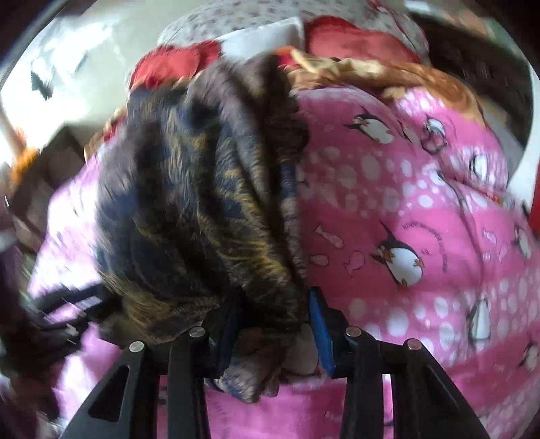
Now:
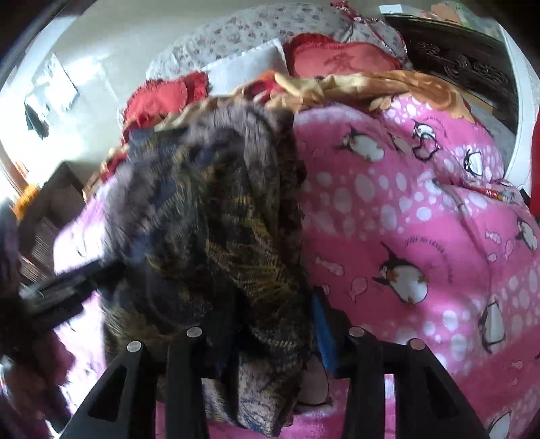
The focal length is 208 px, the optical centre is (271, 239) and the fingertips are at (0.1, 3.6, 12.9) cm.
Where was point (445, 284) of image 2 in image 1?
[439, 273]
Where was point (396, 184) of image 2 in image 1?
[401, 170]
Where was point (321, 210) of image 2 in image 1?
[326, 182]
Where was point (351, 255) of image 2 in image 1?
[351, 230]
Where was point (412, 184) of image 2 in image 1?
[417, 172]
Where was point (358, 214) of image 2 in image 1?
[361, 192]
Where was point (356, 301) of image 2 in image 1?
[353, 275]
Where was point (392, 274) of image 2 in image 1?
[389, 254]
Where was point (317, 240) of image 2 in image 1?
[319, 211]
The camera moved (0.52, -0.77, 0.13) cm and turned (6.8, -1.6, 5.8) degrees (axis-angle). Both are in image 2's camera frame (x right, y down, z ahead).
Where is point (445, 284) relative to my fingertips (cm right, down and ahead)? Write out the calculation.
Same point in image 1: (439, 273)
Lens distortion: too large to triangulate
Estimated depth ≈ 11.2 cm
Right of the camera ≈ 13.0 cm
Down from the camera ≈ 3.4 cm
From the fingertips = (right, down, depth) - fingertips = (13.0, 3.4, 11.2) - (0.1, 3.6, 12.9) = (12.9, -0.2, -1.7) cm
Would the fingertips close on that exact spot? no
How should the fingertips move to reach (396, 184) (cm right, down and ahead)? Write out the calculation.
Same point in image 1: (401, 170)
Lens distortion: too large to triangulate
Estimated depth ≈ 16.1 cm
Right of the camera ≈ 11.4 cm
Down from the camera ≈ -5.0 cm
From the fingertips = (right, down, depth) - fingertips = (11.4, -5.0, 16.1) - (0.1, 3.6, 12.9) = (11.3, -8.6, 3.2) cm
Would the fingertips close on that exact spot? no
